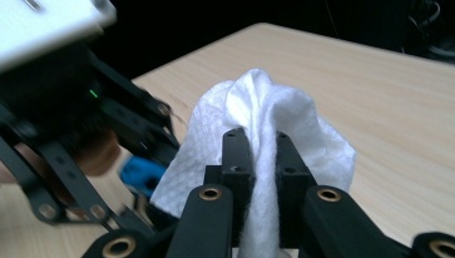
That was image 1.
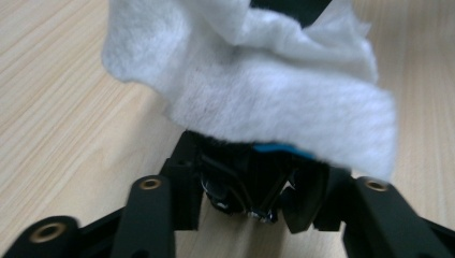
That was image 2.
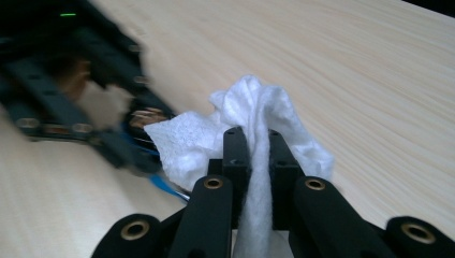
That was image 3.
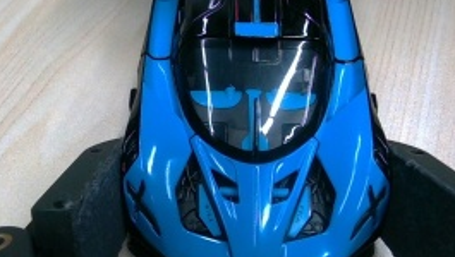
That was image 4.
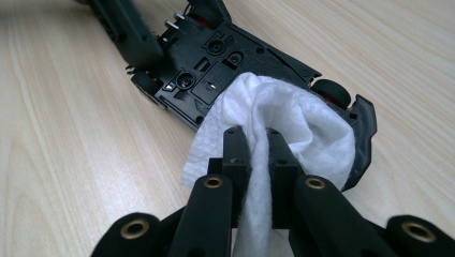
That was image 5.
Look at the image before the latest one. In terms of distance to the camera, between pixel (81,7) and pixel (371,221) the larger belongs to pixel (81,7).
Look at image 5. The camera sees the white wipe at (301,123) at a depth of 93 mm.
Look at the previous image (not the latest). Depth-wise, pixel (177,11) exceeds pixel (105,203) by 26 mm.
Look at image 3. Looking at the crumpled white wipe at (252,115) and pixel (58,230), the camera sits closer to the crumpled white wipe at (252,115).
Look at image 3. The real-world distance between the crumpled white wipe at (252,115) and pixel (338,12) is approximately 315 mm.
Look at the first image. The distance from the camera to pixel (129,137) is 168 mm.
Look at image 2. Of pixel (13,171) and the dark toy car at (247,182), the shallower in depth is the dark toy car at (247,182).
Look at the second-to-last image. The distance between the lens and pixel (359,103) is 89 mm.
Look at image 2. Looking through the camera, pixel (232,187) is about 82 mm away.
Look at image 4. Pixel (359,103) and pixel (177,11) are 52 mm apart.
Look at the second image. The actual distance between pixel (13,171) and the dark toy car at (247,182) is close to 131 mm.
